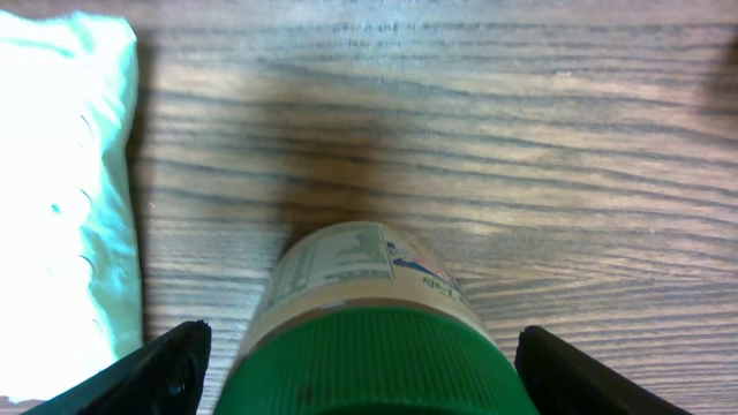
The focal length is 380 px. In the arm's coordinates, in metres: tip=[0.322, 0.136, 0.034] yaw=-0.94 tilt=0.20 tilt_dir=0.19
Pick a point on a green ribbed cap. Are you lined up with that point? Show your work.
Green ribbed cap: pixel (369, 369)
Spot straight below the gripper: (355, 274)
Offset right in the image ≈ -0.001 m
Offset up in the image ≈ 0.017 m, after correcting for the viewing angle (in raw pixels, the point is below the landing spot)
Image right, in the arm's axes = (cos(yaw), sin(yaw)) = (cos(-0.94), sin(-0.94)) = (0.590, -0.808)
Image up, in the arm's axes = (-sin(yaw), cos(yaw)) = (0.808, 0.590)
Move = offset right · image right + offset up · image up = -0.001 · (0.590, -0.808) + 0.017 · (0.808, 0.590) = (0.013, 0.011) m
New position = tip + move = (0.322, 0.136) + (0.013, 0.011) = (0.335, 0.147) m
Distance to move = √(0.013² + 0.011²) = 0.017 m
Lined up (within 0.02 m)? 0.017 < 0.02, so yes
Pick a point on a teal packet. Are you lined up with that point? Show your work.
Teal packet: pixel (58, 183)
Spot straight below the gripper: (355, 274)
Offset right in the image ≈ -0.079 m
Offset up in the image ≈ 0.038 m
Image right, in the arm's axes = (cos(yaw), sin(yaw)) = (cos(-0.94), sin(-0.94)) = (0.590, -0.808)
Image up, in the arm's axes = (-sin(yaw), cos(yaw)) = (0.808, 0.590)
Move = offset right · image right + offset up · image up = -0.079 · (0.590, -0.808) + 0.038 · (0.808, 0.590) = (-0.016, 0.086) m
New position = tip + move = (0.322, 0.136) + (-0.016, 0.086) = (0.306, 0.222) m
Distance to move = √((-0.016)² + 0.086²) = 0.087 m
Lined up (within 0.02 m)? 0.087 ≥ 0.02, so no
